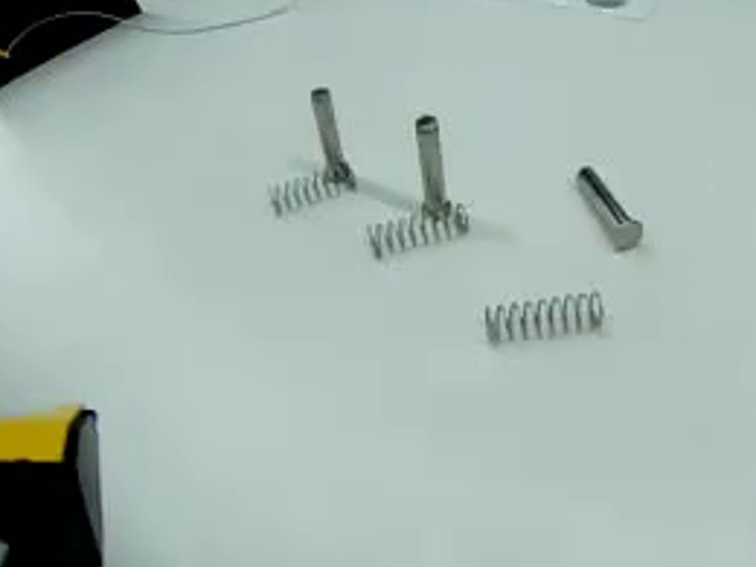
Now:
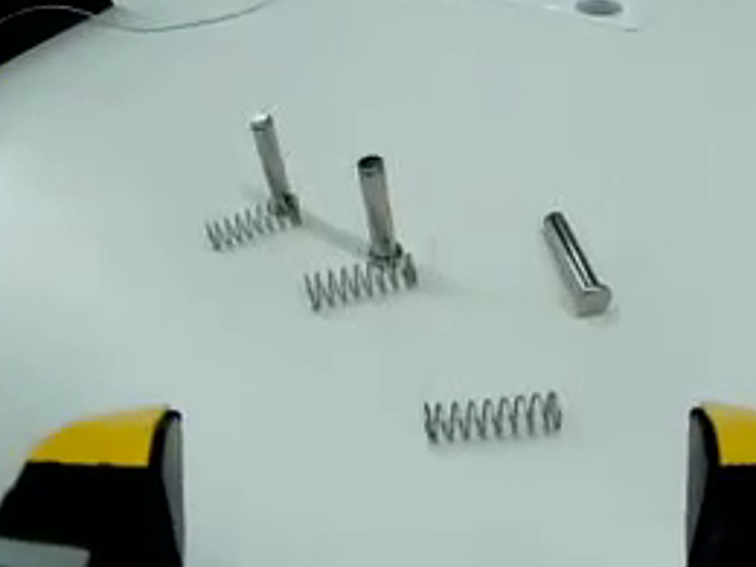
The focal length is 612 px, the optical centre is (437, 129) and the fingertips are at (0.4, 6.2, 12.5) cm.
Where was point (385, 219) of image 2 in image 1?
[437, 176]
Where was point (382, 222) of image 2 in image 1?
[435, 178]
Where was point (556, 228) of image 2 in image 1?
[588, 179]
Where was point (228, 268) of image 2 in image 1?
[288, 229]
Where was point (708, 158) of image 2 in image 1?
[715, 123]
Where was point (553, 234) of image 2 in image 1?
[586, 184]
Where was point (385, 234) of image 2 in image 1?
[437, 190]
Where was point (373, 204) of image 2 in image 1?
[428, 161]
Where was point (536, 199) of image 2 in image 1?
[567, 158]
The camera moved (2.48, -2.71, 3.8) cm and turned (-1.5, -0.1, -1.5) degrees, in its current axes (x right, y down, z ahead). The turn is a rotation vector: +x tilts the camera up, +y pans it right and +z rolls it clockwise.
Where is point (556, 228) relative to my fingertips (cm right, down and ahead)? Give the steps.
Same point in image 1: (588, 179)
Lens distortion: small
Corrected for the turn = (588, 179) rotated by (1.5, 0.1, 1.5) degrees = (588, 167)
Shift in y = 167 − 228 = -61 px
Pixels from centre = 167 − 129 = 38 px
Depth = (focal length × move down − pixels from centre × move ahead) ÷ shift = (612 × (-2.71) − 38 × 3.8) ÷ (-61) = (-1658.52 − 144.4) ÷ (-61) = -1802.92 ÷ (-61) = 29.6 cm
Right of the camera = (x − centre x) × depth ÷ focal length = (556 − 437) × 29.6 ÷ 612 = 5.8 cm
Down from the camera = (y − centre y) × depth ÷ focal length = (228 − 129) × 29.6 ÷ 612 = 4.8 cm
From the fingertips = (right, down, depth) − fingertips = (5.8, 4.8, 29.6) − (0.4, 6.2, 12.5) = (5.4, -1.4, 17.1) cm
Between the fingers? no
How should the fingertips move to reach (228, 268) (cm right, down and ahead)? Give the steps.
Same point in image 1: (288, 229)
Lens distortion: too large to triangulate
Depth ≈ 29.5 cm
Right of the camera ≈ -10.7 cm
Down from the camera ≈ 7.2 cm
From the fingertips = (right, down, depth) − fingertips = (-10.7, 7.2, 29.5) − (0.4, 6.2, 12.5) = (-11.1, 1.0, 17.0) cm
Between the fingers? no
